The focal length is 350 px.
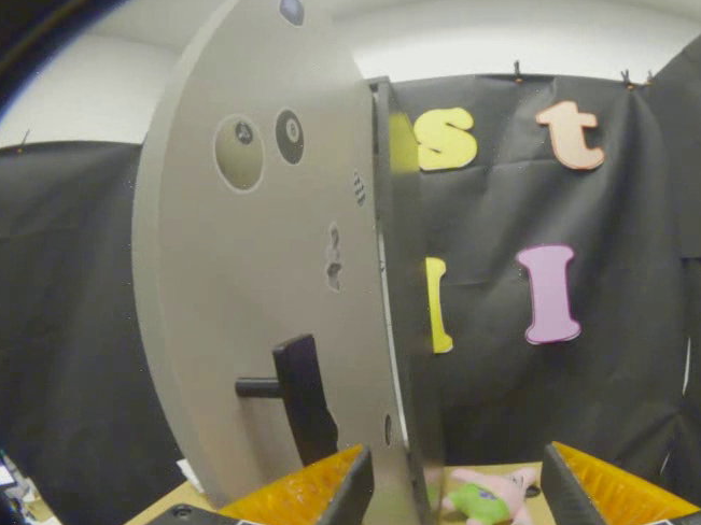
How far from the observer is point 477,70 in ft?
3.265

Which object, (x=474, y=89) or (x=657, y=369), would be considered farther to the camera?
(x=474, y=89)

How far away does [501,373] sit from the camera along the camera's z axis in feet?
2.958

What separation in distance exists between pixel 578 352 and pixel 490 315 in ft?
0.963

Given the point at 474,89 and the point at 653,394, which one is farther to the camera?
the point at 474,89

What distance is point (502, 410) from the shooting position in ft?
2.921

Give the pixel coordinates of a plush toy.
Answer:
[492,500]

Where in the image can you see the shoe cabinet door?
[257,301]

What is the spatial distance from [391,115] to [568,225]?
0.671 metres

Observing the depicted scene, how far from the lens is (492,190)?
3.132 ft

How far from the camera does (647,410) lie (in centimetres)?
70.0

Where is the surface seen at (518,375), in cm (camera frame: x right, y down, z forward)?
(47.6, 37.1, 88.1)

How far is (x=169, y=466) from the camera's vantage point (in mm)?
1037

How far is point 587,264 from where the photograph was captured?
823mm

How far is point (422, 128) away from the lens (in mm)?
1071

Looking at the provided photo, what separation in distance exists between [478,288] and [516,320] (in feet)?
0.493

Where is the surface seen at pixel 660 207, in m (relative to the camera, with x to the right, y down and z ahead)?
(0.879, -0.250, 0.743)

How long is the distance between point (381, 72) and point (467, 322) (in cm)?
105.4
